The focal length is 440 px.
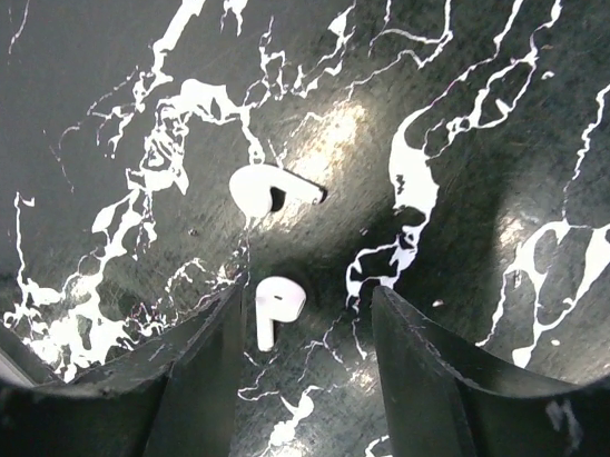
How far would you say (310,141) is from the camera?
0.153 m

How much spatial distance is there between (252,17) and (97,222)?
10.5 cm

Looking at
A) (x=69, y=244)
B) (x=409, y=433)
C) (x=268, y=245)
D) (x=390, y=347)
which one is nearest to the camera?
(x=409, y=433)

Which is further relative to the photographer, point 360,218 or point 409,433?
point 360,218

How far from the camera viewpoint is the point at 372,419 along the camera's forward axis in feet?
0.538

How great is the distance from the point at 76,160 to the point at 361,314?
13.3 centimetres

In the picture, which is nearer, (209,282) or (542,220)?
(542,220)

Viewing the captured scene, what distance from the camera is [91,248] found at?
0.620 ft

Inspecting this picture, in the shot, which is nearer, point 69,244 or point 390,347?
point 390,347

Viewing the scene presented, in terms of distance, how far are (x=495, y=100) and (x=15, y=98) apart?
0.627 ft

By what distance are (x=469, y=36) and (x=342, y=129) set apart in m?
0.048

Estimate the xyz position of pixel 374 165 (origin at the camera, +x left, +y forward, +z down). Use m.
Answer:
(-0.024, 0.148, -0.021)

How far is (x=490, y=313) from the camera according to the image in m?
0.145

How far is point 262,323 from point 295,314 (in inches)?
0.64

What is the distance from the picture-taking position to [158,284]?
182 mm

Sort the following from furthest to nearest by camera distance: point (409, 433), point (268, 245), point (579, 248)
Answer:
point (268, 245) > point (579, 248) > point (409, 433)

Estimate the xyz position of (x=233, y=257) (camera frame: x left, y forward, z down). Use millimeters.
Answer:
(28, 170, 11)

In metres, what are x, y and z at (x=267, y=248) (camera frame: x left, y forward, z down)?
(0.014, 0.165, 0.008)

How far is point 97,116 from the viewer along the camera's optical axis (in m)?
0.177

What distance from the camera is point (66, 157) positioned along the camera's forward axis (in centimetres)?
18.5

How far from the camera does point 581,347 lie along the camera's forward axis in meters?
0.138

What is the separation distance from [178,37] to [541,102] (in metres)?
0.126

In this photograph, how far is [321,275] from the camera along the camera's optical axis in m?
0.160
